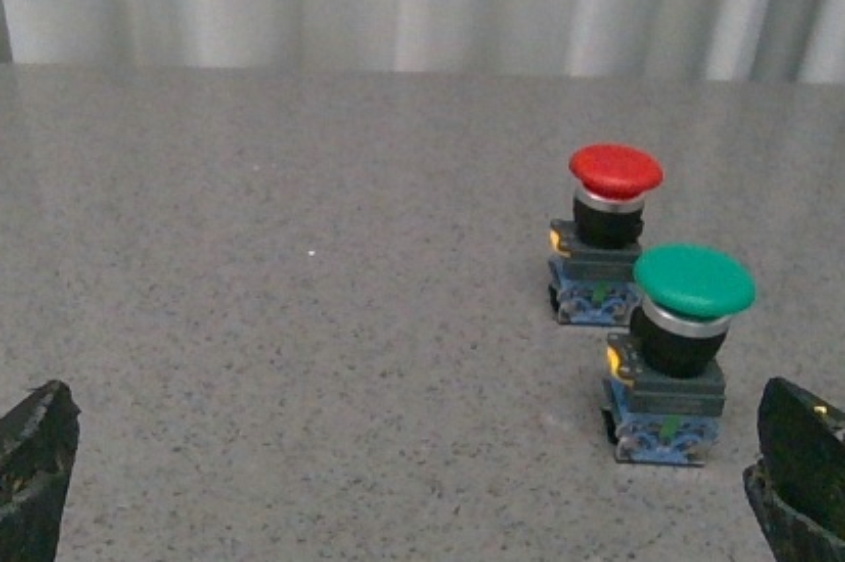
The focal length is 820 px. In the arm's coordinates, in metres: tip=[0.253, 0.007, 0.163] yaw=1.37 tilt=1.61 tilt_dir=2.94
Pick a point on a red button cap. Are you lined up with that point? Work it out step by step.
Red button cap: at (614, 170)
Going straight down, the gripper lands: below the picture
Gap right in the picture ≈ 0.110 m
Gap up in the picture ≈ 0.227 m
Picture right, in the arm's axes = (cos(yaw), sin(yaw)) = (cos(1.37), sin(1.37)) = (0.199, 0.980)
Picture up, in the arm's axes = (-sin(yaw), cos(yaw)) = (-0.980, 0.199)
Move = gap right · picture right + gap up · picture up = 0.110 · (0.199, 0.980) + 0.227 · (-0.980, 0.199) = (-0.201, 0.153) m
New position = tip + move = (0.253, 0.007) + (-0.201, 0.153) = (0.052, 0.160) m
Distance to move = √((-0.201)² + 0.153²) = 0.253 m
Lined up (within 0.02 m)? 0.253 ≥ 0.02, so no
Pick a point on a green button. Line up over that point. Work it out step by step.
Green button: at (692, 281)
Going straight down, the gripper lands: below the picture
Gap right in the picture ≈ 0.111 m
Gap up in the picture ≈ 0.146 m
Picture right, in the arm's axes = (cos(yaw), sin(yaw)) = (cos(1.37), sin(1.37)) = (0.199, 0.980)
Picture up, in the arm's axes = (-sin(yaw), cos(yaw)) = (-0.980, 0.199)
Move = gap right · picture right + gap up · picture up = 0.111 · (0.199, 0.980) + 0.146 · (-0.980, 0.199) = (-0.121, 0.138) m
New position = tip + move = (0.253, 0.007) + (-0.121, 0.138) = (0.132, 0.145) m
Distance to move = √((-0.121)² + 0.138²) = 0.184 m
Lined up already (within 0.02 m)? 0.184 ≥ 0.02, so no
